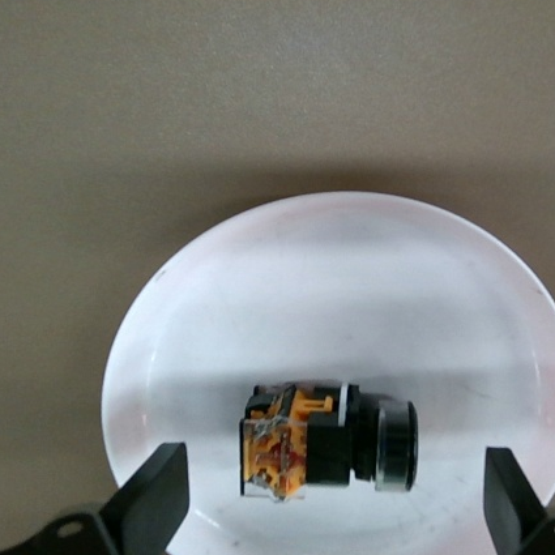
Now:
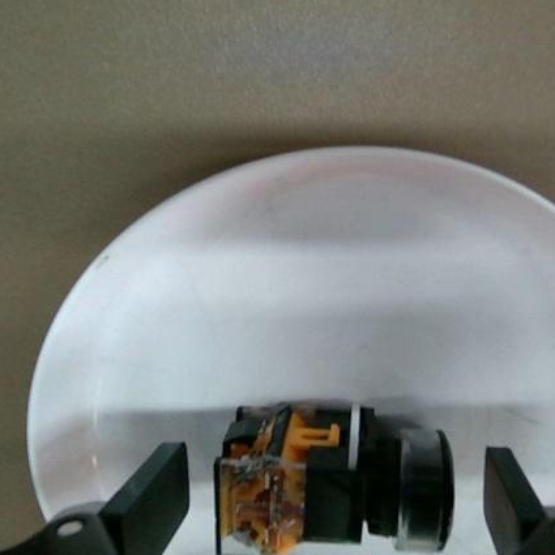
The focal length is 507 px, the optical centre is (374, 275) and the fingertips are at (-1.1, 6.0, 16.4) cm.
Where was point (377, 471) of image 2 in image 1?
[360, 429]
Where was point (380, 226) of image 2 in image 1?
[360, 246]
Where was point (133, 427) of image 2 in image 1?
[175, 400]
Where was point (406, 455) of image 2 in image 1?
[382, 419]
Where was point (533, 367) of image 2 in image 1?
[480, 353]
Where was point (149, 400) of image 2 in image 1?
[188, 380]
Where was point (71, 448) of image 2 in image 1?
[130, 419]
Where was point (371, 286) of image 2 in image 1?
[354, 291]
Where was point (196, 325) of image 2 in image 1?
[224, 323]
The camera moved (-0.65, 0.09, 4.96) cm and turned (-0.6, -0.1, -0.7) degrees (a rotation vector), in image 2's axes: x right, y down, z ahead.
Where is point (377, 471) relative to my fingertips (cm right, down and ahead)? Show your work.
In image 1: (360, 429)
Lens distortion: small
With the camera's turn undone = (360, 429) rotated by (0.6, 0.1, 0.7) degrees = (359, 423)
Parallax in y = 423 − 471 = -48 px
Pixels from centre = 423 − 275 = 148 px
Depth = (focal length × move down − pixels from centre × move ahead) ÷ parallax = (507 × 0.09 − 148 × 4.96) ÷ (-48) = (45.63 − 734.08) ÷ (-48) = -688.45 ÷ (-48) = 14.3 cm
Right of the camera = (x − centre x) × depth ÷ focal length = (377 − 374) × 14.3 ÷ 507 = 0.1 cm
Down from the camera = (y − centre y) × depth ÷ focal length = (471 − 275) × 14.3 ÷ 507 = 5.5 cm
From the fingertips = (right, down, depth) − fingertips = (0.1, 5.5, 14.3) − (-1.1, 6.0, 16.4) = (1.2, -0.5, -2.1) cm
Would the fingertips close on that exact spot? yes
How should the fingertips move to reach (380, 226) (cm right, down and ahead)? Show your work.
In image 1: (360, 246)
Lens distortion: small
With the camera's turn undone = (360, 246) rotated by (0.6, 0.1, 0.7) degrees = (361, 241)
Parallax in x = 361 − 380 = -19 px
Pixels from centre = 361 − 374 = -13 px
Depth = (focal length × move right − pixels from centre × move ahead) ÷ parallax = (507 × (-0.65) − (-13) × 4.96) ÷ (-19) = (-329.55 − (-64.48)) ÷ (-19) = -265.07 ÷ (-19) = 14.0 cm
Right of the camera = (x − centre x) × depth ÷ focal length = (380 − 374) × 14.0 ÷ 507 = 0.2 cm
Down from the camera = (y − centre y) × depth ÷ focal length = (226 − 275) × 14.0 ÷ 507 = -1.4 cm
From the fingertips = (right, down, depth) − fingertips = (0.2, -1.4, 14.0) − (-1.1, 6.0, 16.4) = (1.3, -7.4, -2.4) cm
Would the fingertips close on that exact spot? no
